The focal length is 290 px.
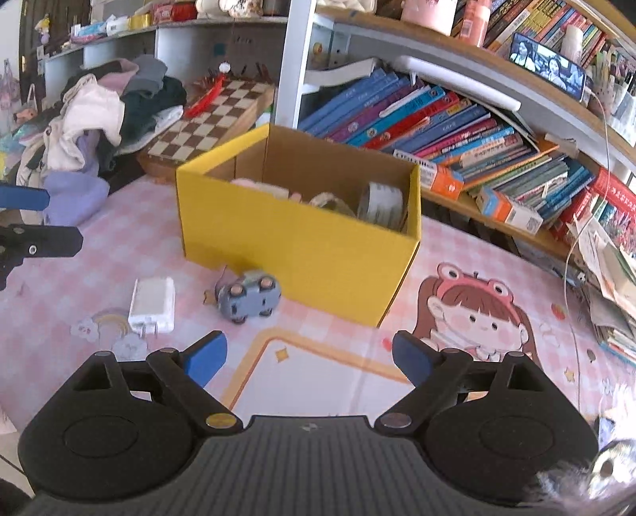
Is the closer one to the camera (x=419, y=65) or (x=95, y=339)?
(x=95, y=339)

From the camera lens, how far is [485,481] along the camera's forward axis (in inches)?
1.24

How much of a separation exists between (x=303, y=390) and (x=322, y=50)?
69.4 centimetres

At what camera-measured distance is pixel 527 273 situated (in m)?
0.44

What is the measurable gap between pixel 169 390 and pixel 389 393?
23.1cm

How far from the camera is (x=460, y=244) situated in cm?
46.2

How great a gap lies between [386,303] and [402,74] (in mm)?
456

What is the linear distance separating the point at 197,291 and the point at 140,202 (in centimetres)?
22.6

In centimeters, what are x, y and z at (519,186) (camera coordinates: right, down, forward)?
(43.3, -15.9, 47.6)

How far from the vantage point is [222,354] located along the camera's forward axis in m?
0.12

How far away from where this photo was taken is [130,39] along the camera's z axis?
70.9 cm

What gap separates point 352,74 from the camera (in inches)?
17.73

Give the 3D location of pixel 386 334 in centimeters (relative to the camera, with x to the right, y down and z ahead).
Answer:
(8.4, 7.4, 29.9)

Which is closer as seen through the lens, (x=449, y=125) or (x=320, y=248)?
(x=320, y=248)

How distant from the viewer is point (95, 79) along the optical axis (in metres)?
0.39

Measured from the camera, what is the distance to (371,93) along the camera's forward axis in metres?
0.50

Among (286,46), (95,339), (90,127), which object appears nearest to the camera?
(95,339)

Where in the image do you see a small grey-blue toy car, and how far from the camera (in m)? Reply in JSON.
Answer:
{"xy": [249, 296], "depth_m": 0.266}
